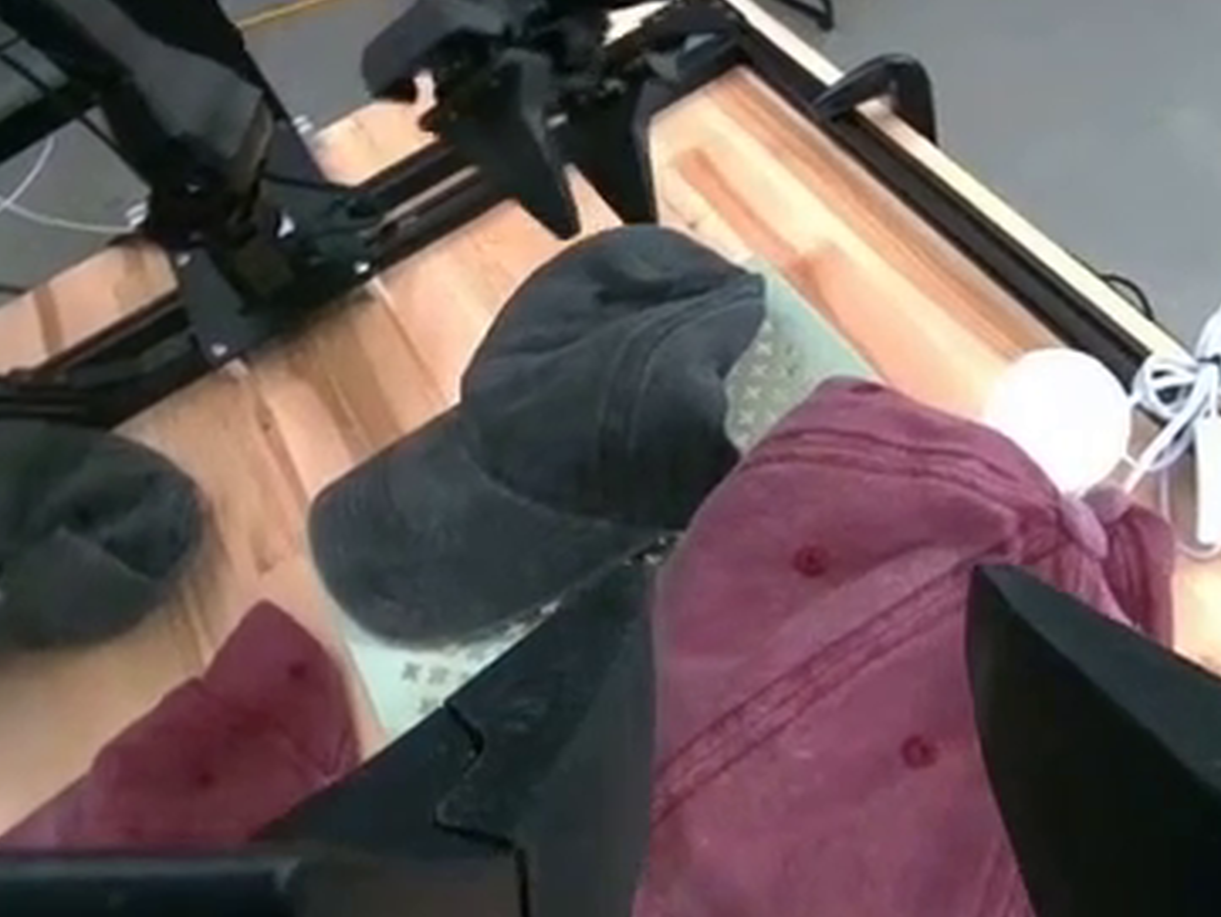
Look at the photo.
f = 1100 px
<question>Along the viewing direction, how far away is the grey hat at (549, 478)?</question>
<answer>Roughly 41.4 centimeters.</answer>
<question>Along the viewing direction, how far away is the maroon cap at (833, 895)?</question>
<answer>Roughly 25.0 centimeters.</answer>
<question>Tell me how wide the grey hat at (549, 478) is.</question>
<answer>Best guess: 9.8 centimeters.</answer>
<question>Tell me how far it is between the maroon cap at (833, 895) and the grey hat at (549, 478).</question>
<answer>Roughly 20.6 centimeters in a straight line.</answer>
